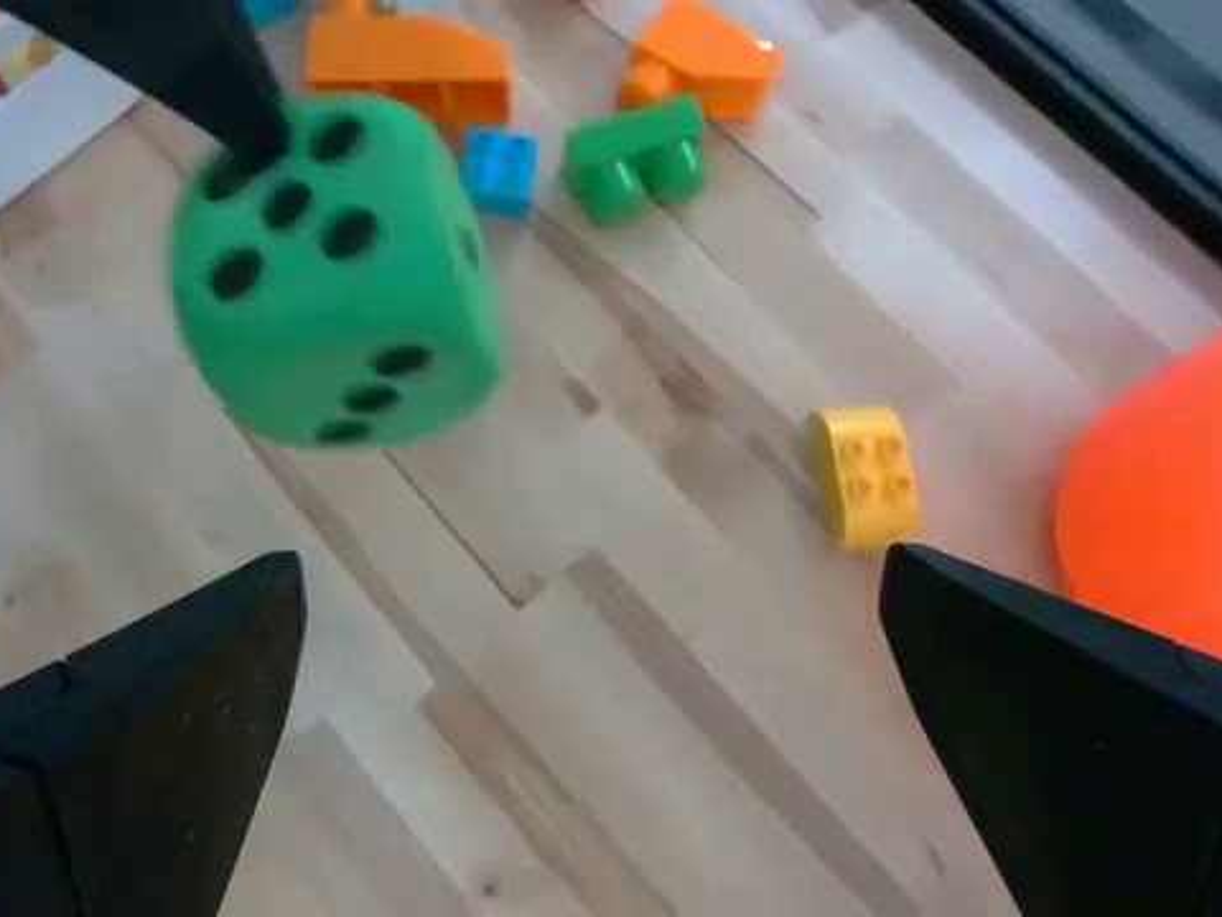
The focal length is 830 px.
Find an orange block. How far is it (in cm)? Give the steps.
Pixel: (701, 59)
Edges: (636, 52), (780, 67)
Apparent size = √((780 - 636)² + (67 - 52)²) = 145 px
True size ≈ 6.7 cm
Distance from the camera = focal length × true size / apparent size = 830 × 6.7 / 145 = 38.4 cm
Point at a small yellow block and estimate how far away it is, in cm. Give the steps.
Pixel: (859, 436)
Edges: (848, 408), (881, 546)
Apparent size = √((881 - 848)² + (546 - 408)²) = 142 px
True size ≈ 6.0 cm
Distance from the camera = focal length × true size / apparent size = 830 × 6.0 / 142 = 35.1 cm
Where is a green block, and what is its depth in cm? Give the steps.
Pixel: (632, 156)
Edges: (566, 185), (699, 142)
Apparent size = √((699 - 566)² + (185 - 142)²) = 140 px
True size ≈ 6.3 cm
Distance from the camera = focal length × true size / apparent size = 830 × 6.3 / 140 = 37.4 cm
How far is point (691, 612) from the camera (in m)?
0.35
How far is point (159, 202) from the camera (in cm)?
39.8
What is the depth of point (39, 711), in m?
0.06
